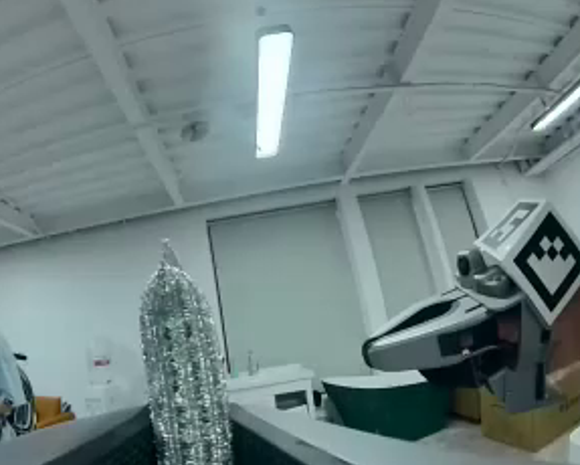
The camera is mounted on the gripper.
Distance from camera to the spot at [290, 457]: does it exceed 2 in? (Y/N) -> Y
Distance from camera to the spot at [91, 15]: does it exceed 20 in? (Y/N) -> Y
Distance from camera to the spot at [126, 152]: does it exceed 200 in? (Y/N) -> N
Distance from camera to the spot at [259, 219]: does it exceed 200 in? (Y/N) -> N
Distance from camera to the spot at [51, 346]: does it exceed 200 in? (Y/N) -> N
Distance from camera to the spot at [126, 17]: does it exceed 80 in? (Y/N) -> N
